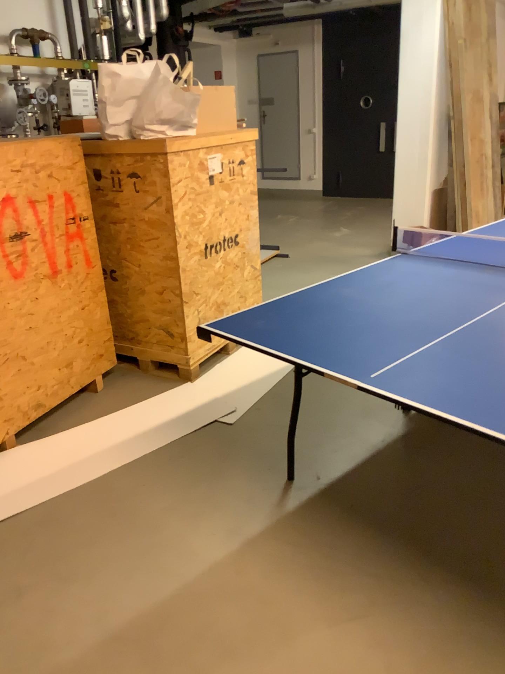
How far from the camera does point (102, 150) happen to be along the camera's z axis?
10.0ft

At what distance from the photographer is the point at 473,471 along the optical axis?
235cm

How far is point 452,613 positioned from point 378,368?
31.8 inches

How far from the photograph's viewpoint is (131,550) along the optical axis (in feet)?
6.73

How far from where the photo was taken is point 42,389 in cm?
285

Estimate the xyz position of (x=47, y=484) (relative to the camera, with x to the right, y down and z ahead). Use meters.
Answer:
(-0.90, 0.68, 2.44)

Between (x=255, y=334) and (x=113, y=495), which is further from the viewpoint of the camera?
(x=113, y=495)

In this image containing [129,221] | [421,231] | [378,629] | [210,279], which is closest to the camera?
[378,629]

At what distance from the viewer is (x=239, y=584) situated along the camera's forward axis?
188 centimetres

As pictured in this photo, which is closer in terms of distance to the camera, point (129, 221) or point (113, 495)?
point (113, 495)

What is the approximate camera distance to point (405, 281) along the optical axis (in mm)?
2463

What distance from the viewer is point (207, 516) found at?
2.21 m

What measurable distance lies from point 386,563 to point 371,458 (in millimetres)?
632

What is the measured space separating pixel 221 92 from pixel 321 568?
2720mm

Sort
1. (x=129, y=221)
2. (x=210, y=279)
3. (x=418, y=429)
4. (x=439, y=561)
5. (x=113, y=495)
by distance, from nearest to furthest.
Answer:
(x=439, y=561)
(x=113, y=495)
(x=418, y=429)
(x=129, y=221)
(x=210, y=279)

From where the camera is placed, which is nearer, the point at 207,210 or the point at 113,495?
the point at 113,495

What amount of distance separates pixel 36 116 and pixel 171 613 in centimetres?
415

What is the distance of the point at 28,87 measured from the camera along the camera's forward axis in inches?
179

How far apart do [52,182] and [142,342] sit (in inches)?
43.6

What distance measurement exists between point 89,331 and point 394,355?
6.49ft

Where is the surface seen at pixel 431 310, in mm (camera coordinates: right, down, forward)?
(681, -72, 2102)

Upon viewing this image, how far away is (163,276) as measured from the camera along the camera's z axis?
318 cm

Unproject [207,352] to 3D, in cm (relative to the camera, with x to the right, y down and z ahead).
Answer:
(-28, 15, 351)
